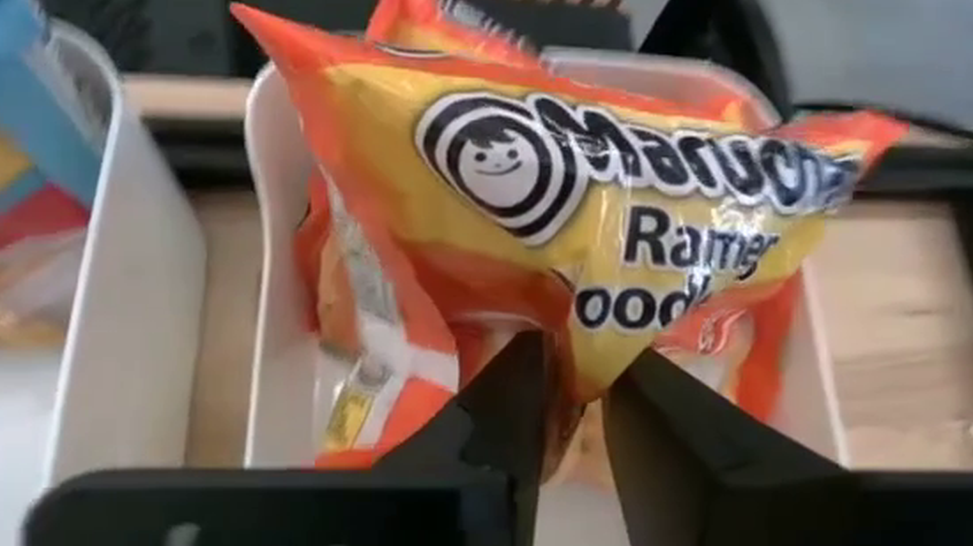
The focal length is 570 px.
[request] If the blue-edged Maruchan packet @ (23, 131) is nudged a bit to the right in the camera view, does the horizontal gap between it and the orange-edged packet @ (551, 184) shrink?
[reply] yes
[request] First claim: the blue-edged Maruchan packet @ (23, 131) is closer to the camera than the orange-edged packet @ (551, 184). Second claim: the orange-edged packet @ (551, 184) is closer to the camera than the blue-edged Maruchan packet @ (23, 131). Which should be rejected, the first claim or the second claim?
[reply] the first claim
[request] If a torch held at the camera lights two identical objects, which ends up lit more strongly, the orange-edged packet @ (551, 184) or the blue-edged Maruchan packet @ (23, 131)?
[reply] the orange-edged packet
[request] True or false: from the camera, it is false that the orange-edged packet @ (551, 184) is right of the blue-edged Maruchan packet @ (23, 131)?
[reply] false
